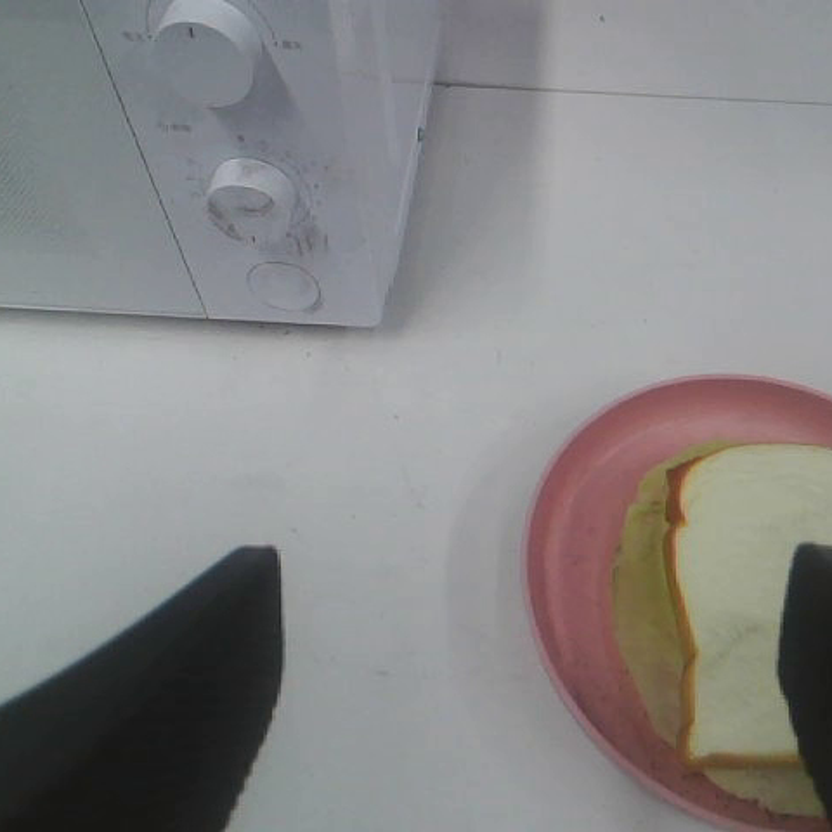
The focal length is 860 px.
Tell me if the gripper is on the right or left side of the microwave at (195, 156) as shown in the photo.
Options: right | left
right
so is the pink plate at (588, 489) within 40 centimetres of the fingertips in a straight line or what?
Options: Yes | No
Yes
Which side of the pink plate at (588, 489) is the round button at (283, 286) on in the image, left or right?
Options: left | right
left
